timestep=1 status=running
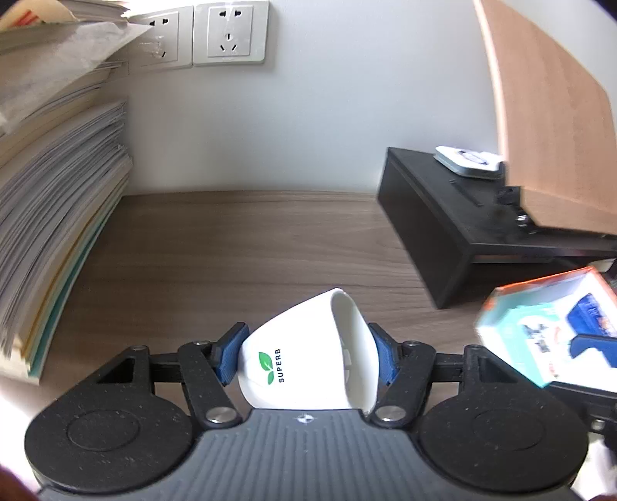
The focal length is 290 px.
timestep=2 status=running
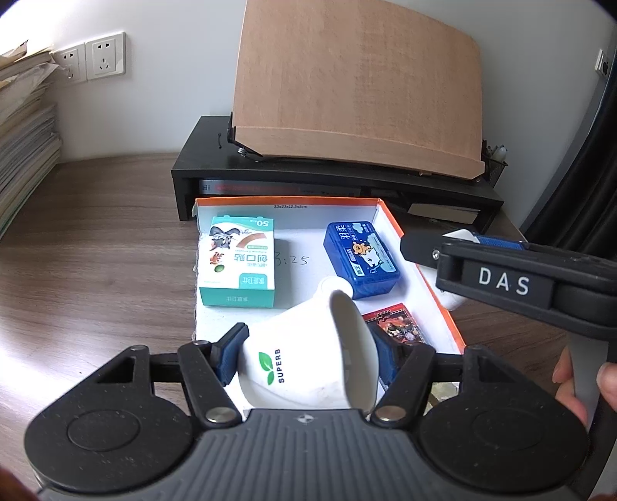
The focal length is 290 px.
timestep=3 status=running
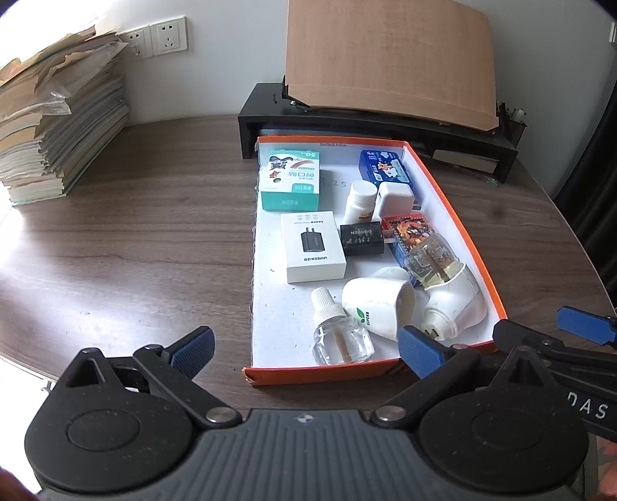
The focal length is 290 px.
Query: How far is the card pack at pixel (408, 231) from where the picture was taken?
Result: 314 mm
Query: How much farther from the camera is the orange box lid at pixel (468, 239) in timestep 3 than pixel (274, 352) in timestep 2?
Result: 165 mm
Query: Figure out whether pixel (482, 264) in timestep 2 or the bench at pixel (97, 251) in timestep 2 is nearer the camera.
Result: pixel (482, 264) in timestep 2
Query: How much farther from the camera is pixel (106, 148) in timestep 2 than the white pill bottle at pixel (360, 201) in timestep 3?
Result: 140 mm
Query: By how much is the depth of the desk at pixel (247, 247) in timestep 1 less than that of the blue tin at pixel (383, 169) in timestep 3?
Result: 89 mm
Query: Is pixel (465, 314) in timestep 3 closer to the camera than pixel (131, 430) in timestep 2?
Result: no
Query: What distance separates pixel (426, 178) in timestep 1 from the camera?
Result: 265 mm
